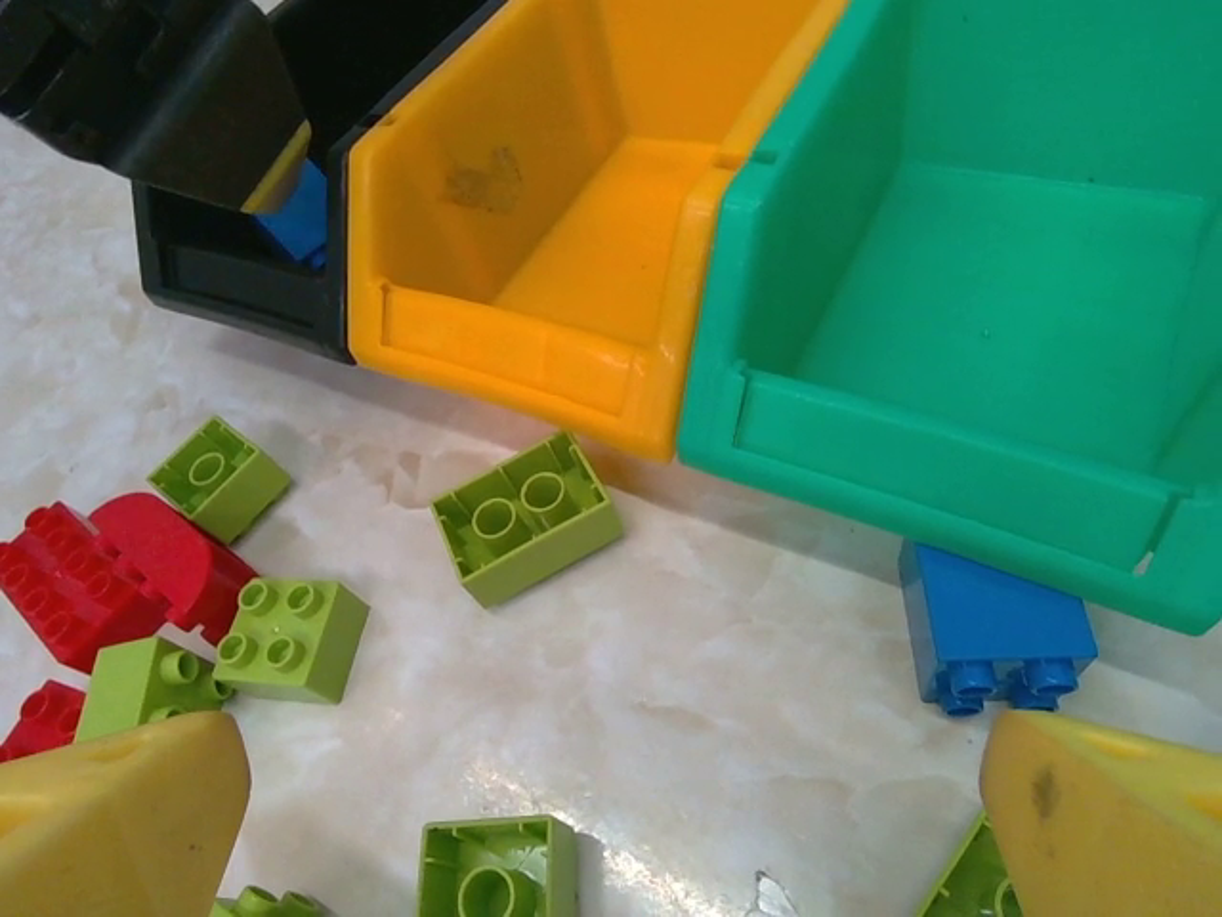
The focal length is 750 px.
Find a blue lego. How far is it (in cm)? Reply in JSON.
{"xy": [993, 627], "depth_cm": 16.2}
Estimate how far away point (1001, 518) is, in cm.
16.3
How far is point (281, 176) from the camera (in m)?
0.234
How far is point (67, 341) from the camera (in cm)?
35.6
